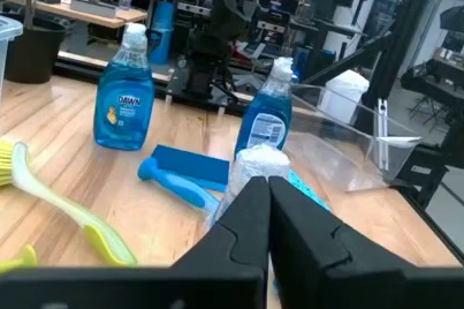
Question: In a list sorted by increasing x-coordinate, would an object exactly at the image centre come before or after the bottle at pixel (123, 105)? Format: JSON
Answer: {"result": "after"}

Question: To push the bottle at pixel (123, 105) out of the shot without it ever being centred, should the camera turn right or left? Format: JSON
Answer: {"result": "right"}

